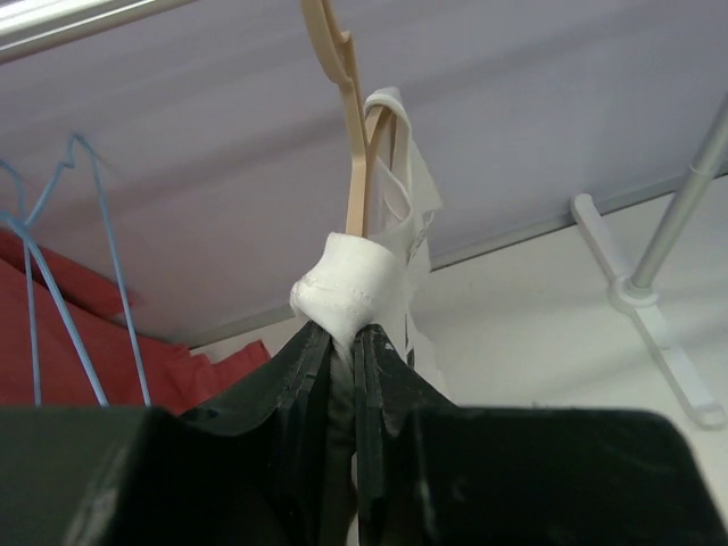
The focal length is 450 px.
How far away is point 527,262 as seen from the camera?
2.264 ft

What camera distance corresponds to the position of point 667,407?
1.778 ft

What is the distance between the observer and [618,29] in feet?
1.611

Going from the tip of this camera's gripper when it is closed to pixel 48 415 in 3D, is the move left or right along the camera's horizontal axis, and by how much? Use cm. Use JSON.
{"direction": "left", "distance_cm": 1.8}

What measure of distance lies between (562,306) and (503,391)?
15.9 cm

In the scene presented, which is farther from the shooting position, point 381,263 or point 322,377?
point 381,263

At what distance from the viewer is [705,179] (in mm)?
424

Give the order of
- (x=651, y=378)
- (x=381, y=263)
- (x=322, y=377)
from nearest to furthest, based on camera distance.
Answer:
(x=322, y=377) < (x=381, y=263) < (x=651, y=378)

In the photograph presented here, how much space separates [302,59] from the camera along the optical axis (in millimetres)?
423

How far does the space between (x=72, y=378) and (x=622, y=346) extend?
708 mm

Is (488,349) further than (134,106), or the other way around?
(488,349)

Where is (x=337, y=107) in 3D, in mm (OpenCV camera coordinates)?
(-24, -184, 475)

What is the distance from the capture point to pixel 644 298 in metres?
0.598

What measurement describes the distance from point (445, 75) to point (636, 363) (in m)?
0.439

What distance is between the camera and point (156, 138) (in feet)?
1.464

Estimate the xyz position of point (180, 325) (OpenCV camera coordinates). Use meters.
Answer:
(-0.283, 0.073, 0.699)

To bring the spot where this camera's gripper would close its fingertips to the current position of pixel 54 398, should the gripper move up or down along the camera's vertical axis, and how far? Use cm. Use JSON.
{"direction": "down", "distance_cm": 12.0}

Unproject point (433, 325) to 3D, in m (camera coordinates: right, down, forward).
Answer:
(0.110, 0.068, 0.656)

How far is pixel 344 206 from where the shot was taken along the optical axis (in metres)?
0.594

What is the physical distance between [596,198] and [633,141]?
0.109 metres

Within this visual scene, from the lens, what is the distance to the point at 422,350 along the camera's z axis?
0.624 m

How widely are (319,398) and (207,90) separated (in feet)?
1.332

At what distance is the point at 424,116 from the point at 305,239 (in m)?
0.228

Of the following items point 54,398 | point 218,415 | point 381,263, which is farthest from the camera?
point 54,398

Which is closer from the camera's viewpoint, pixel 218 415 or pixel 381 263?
pixel 218 415

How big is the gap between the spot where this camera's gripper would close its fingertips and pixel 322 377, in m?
0.042

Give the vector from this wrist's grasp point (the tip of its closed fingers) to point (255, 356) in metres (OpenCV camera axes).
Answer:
(-0.150, 0.098, 0.513)
